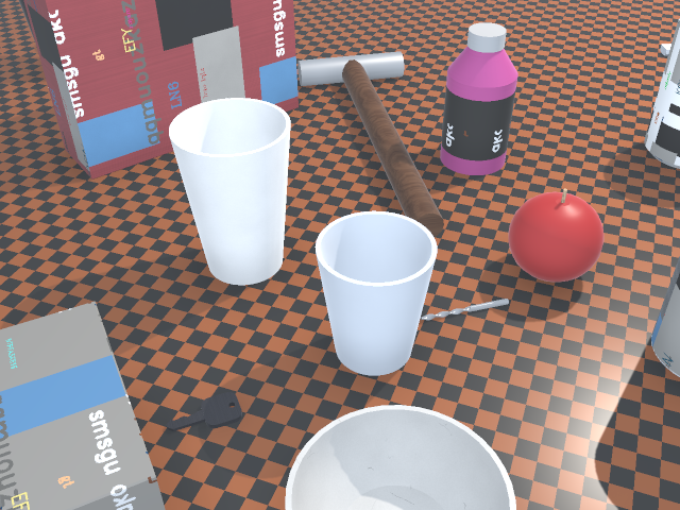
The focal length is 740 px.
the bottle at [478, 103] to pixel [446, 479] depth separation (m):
0.21
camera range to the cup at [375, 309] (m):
0.42
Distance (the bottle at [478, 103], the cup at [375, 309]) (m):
0.26
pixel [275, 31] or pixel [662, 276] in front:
pixel [662, 276]
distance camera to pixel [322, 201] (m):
0.61
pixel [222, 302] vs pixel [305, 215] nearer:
pixel [222, 302]
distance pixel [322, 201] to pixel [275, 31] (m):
0.18
